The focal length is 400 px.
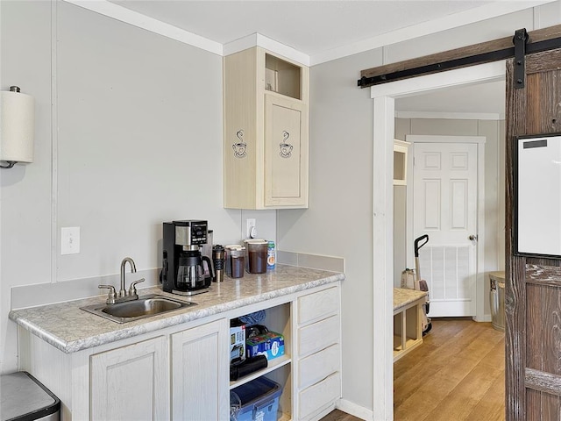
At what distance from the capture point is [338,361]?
107 inches

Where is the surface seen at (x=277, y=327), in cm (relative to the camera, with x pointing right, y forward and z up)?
(-2, 250, -73)

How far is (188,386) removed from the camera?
1.80 meters

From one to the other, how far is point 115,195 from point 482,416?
8.97 feet

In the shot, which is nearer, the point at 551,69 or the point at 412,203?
the point at 551,69

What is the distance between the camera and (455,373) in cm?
336

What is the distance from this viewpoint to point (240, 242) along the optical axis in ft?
9.51

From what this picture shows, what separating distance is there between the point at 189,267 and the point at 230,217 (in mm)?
732

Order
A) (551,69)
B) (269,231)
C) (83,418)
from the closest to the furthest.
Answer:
(83,418) < (551,69) < (269,231)

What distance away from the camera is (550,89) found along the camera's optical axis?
191 cm

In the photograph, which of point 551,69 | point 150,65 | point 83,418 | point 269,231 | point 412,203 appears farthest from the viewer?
point 412,203

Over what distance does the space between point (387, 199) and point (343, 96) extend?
0.78 m

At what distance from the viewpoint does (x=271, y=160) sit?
2619 mm

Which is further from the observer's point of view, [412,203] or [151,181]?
[412,203]

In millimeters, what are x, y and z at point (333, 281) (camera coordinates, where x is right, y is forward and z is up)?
(354, 2674, -471)

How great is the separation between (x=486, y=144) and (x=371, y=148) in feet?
9.56

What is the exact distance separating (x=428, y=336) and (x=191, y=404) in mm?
3166

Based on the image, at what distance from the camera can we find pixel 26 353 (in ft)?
5.82

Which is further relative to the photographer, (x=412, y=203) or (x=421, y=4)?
(x=412, y=203)

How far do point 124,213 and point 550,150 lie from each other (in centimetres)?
218

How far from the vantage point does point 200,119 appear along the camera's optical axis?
260cm

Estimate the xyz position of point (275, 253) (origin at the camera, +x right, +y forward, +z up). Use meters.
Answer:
(-0.04, 3.10, -0.34)

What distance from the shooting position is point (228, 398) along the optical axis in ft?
6.57
